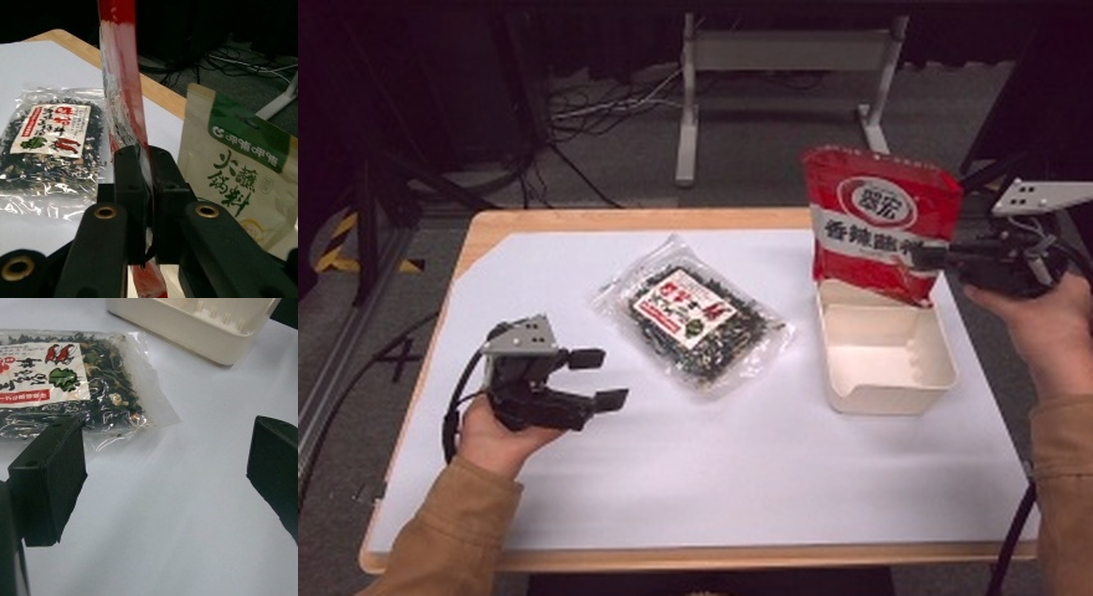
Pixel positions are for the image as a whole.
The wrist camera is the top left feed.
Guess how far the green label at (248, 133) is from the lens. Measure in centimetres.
22.2 cm
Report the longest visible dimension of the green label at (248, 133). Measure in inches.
2.8 in
